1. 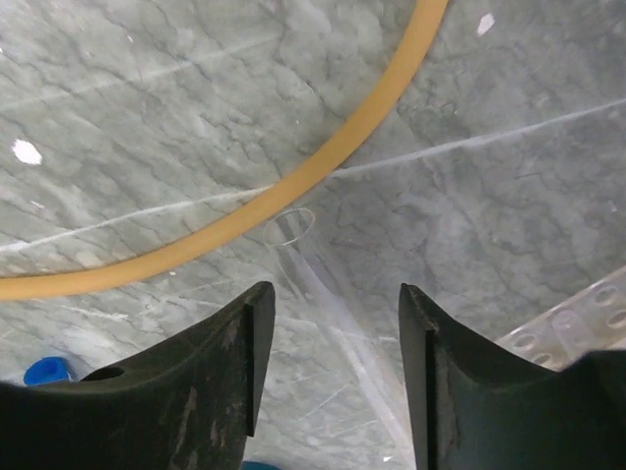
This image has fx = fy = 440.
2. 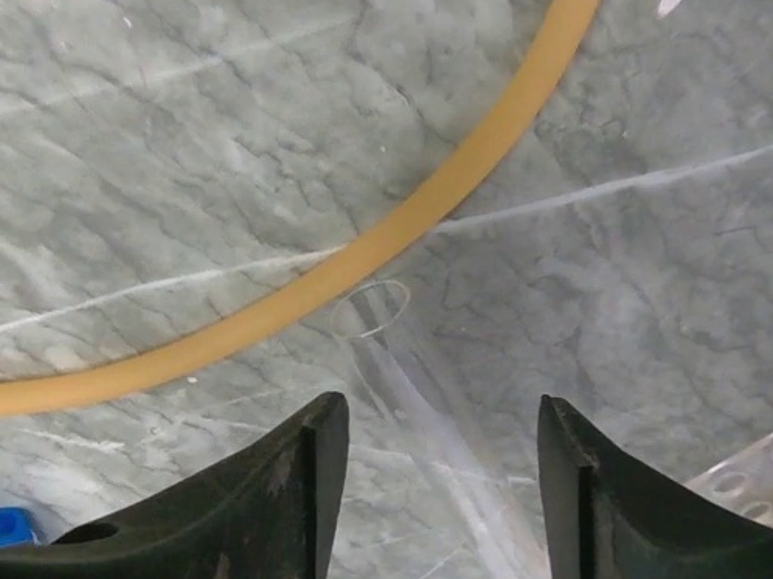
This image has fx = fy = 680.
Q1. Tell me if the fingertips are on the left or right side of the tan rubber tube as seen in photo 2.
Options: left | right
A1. right

